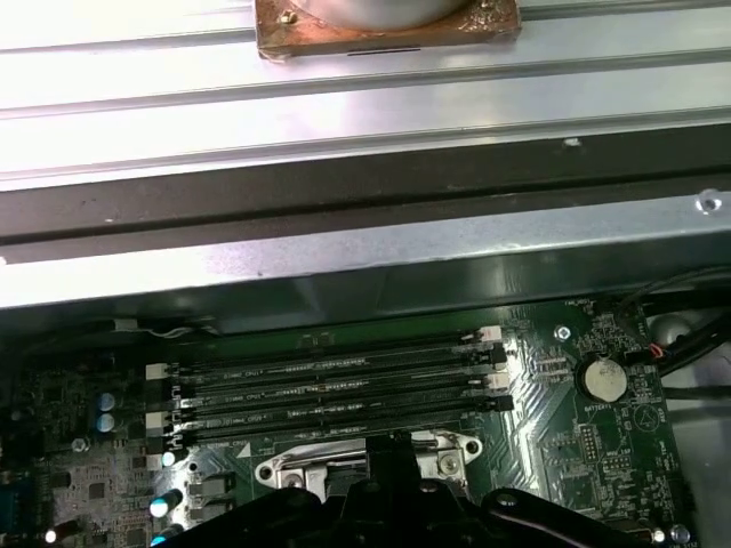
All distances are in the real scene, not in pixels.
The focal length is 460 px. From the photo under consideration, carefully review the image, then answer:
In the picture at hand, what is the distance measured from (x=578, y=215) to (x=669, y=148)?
0.02 meters

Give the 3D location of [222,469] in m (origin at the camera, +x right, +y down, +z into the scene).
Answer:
(-0.063, 0.086, 0.202)

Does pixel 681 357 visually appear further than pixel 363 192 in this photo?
Yes

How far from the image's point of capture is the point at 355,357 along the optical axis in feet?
0.70

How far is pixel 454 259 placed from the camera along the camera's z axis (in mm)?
73

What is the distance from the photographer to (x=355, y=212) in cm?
7.2

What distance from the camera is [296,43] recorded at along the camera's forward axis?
0.26 m

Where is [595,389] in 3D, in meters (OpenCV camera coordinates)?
(0.107, 0.051, 0.208)

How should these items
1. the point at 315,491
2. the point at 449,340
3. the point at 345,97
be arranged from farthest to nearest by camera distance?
the point at 345,97, the point at 449,340, the point at 315,491

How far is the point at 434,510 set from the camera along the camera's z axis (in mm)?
104

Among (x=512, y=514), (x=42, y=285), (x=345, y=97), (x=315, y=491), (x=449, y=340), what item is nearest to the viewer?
(x=42, y=285)

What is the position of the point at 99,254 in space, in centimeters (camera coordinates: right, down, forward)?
(-4.1, -0.4, 6.9)

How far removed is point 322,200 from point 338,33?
0.765 ft

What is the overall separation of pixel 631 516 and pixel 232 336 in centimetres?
19.9

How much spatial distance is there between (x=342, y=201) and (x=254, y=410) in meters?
0.16

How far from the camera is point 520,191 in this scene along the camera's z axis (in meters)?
0.07

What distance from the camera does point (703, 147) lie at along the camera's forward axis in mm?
74

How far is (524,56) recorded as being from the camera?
271 millimetres

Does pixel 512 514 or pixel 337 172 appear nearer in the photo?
pixel 337 172

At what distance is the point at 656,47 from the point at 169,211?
1.049 feet

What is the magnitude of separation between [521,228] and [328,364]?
153mm

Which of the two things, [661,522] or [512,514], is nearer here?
[512,514]

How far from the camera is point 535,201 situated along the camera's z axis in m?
0.07
